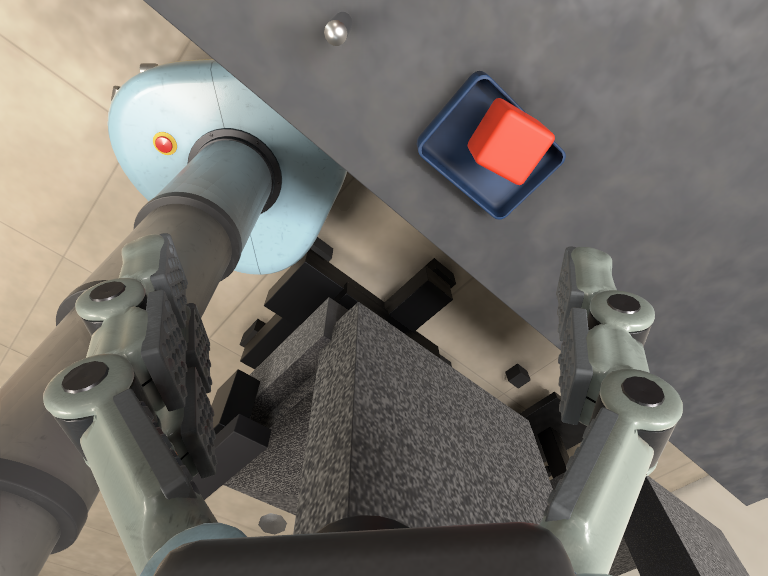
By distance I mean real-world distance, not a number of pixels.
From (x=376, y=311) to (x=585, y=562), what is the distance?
1233 millimetres

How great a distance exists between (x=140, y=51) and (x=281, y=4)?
2.941 ft

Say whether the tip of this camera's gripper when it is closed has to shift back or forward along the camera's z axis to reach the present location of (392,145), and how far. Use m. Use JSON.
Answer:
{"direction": "forward", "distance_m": 0.300}

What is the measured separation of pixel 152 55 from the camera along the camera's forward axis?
106.3 cm

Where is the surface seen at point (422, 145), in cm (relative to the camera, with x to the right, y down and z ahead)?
(3.6, -13.3, 41.9)

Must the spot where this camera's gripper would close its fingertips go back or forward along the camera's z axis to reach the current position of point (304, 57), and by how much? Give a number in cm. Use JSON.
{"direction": "forward", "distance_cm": 25.4}

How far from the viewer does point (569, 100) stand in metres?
0.42

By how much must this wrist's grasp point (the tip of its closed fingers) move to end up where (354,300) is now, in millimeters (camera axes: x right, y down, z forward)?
(-80, 37, 1114)

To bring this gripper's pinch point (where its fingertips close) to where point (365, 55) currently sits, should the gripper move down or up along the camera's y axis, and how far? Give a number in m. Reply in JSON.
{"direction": "up", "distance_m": 0.205}

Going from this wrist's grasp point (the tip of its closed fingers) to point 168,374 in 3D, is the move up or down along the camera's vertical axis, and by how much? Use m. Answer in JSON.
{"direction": "down", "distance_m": 0.020}

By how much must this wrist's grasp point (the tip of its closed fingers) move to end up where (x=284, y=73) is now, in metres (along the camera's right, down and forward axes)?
(-0.088, -0.193, 0.261)

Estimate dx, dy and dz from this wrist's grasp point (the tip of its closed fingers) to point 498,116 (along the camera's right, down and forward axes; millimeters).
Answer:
(97, -139, 224)

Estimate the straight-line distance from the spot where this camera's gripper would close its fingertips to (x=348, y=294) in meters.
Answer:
1.11

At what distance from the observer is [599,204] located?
0.49 m

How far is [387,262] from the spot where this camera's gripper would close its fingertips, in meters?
1.26

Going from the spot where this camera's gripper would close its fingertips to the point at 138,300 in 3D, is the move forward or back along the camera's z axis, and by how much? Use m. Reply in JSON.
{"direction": "back", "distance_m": 0.039}

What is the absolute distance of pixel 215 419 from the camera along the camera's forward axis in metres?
0.91

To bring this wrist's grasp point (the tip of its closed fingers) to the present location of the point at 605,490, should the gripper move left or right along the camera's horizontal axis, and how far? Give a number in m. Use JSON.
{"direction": "right", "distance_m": 0.040}

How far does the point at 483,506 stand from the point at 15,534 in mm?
637

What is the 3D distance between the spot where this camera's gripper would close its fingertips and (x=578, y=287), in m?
0.06
